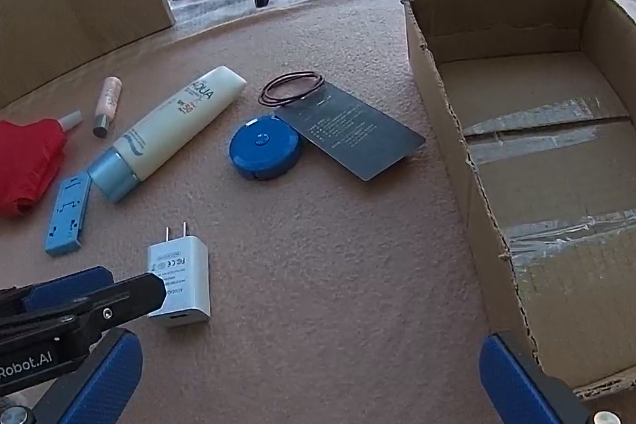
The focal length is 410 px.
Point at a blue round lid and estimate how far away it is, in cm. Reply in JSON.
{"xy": [265, 147], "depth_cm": 25.0}
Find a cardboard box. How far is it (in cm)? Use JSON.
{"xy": [621, 247], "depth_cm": 17.3}
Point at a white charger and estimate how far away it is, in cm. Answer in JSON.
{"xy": [181, 262], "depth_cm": 20.9}
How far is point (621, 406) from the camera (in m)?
0.139
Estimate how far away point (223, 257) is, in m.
0.231
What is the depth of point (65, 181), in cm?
29.8
